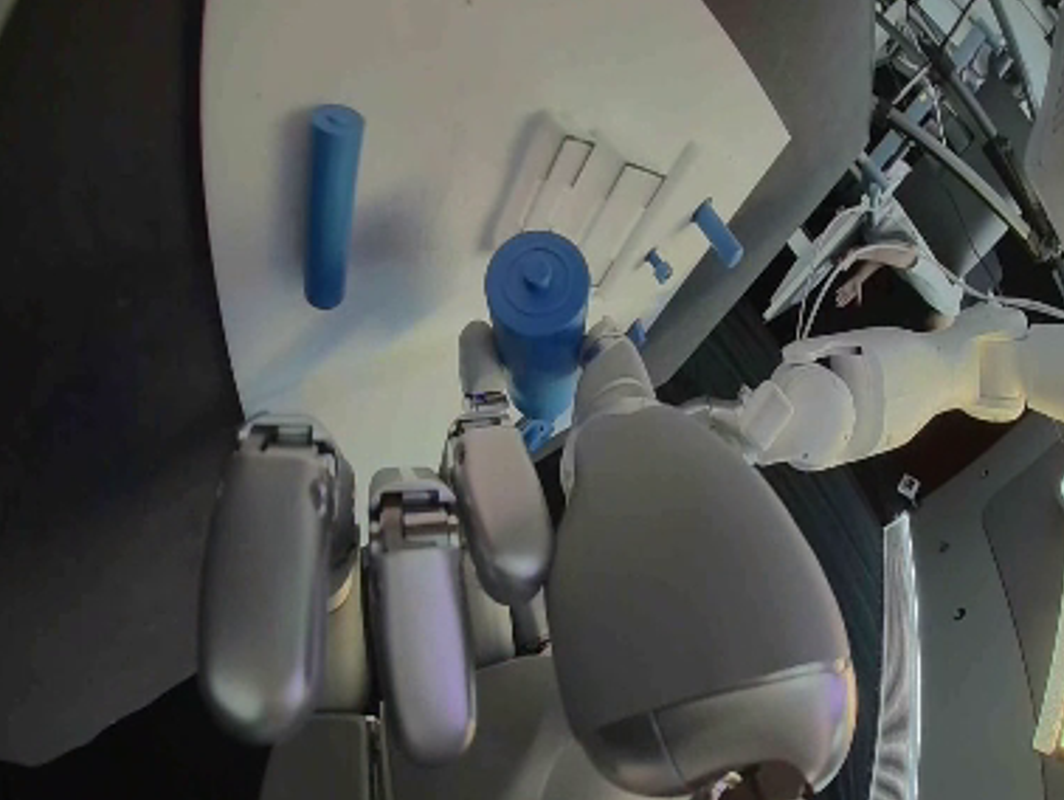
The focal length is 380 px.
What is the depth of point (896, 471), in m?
2.39
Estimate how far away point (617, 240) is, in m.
0.19
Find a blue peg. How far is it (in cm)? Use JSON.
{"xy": [330, 209], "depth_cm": 8.4}
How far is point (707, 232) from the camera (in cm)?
25.1
